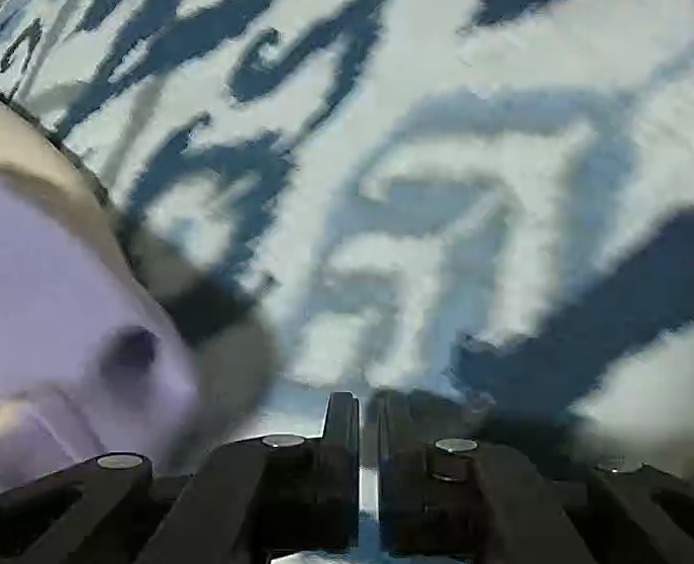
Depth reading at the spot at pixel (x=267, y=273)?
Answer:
About 206 millimeters
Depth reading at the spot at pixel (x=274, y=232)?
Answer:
About 211 millimeters
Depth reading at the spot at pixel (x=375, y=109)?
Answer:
About 205 millimeters
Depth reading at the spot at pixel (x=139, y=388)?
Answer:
About 175 millimeters
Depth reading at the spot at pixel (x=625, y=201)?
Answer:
About 156 millimeters
